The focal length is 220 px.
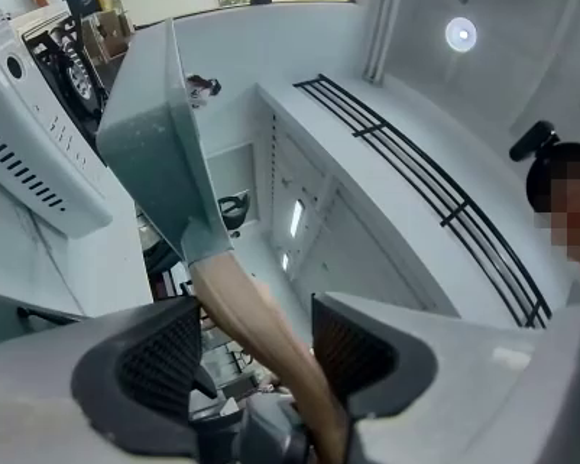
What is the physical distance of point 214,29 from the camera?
1840mm

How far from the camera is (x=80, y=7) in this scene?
0.763 meters

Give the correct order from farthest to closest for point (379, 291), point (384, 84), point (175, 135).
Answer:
1. point (384, 84)
2. point (379, 291)
3. point (175, 135)

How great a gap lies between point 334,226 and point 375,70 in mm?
2986

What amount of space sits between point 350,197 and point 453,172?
138.0 cm

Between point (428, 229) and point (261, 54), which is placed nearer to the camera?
point (428, 229)

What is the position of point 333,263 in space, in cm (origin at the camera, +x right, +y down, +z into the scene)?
(71.5, 53.1, 371.0)

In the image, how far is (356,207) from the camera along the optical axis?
8.238 feet

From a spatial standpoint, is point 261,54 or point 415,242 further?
point 261,54

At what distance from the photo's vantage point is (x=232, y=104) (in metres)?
2.875

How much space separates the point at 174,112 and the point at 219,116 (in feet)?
11.497

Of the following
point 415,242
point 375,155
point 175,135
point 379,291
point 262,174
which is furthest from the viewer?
point 262,174

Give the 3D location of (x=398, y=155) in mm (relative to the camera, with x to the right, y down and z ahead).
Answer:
(1328, -859, 2444)

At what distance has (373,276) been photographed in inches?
109.24

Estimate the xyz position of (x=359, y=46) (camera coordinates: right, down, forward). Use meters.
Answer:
(1.384, -3.142, 2.974)

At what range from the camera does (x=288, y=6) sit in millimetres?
1970

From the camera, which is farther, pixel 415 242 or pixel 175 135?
pixel 415 242

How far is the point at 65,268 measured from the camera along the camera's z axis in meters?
0.188

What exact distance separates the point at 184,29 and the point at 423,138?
3.445 metres

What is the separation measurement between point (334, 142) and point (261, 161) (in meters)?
2.286

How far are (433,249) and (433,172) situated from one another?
1061mm

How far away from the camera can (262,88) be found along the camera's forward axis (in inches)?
108.64

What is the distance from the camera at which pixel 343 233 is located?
302.6 cm
